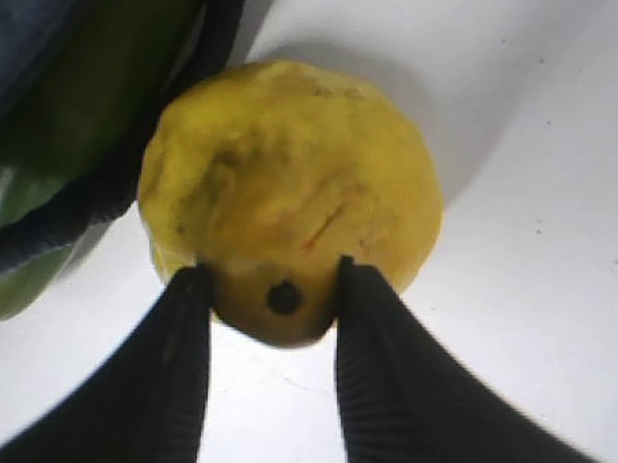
point (x=292, y=444) / point (x=143, y=125) distance (cm): 11.2
point (x=262, y=193) / point (x=95, y=283) distance (cm): 11.5
point (x=349, y=318) / point (x=571, y=333) distance (cm): 11.5
range to point (x=349, y=318) (cm): 10.5
sensor-to-point (x=262, y=193) distance (cm): 12.8
point (x=571, y=333) camera depth (cm): 19.6
point (x=95, y=283) distance from viewpoint (cm): 22.2
point (x=283, y=352) z-depth (cm): 21.4
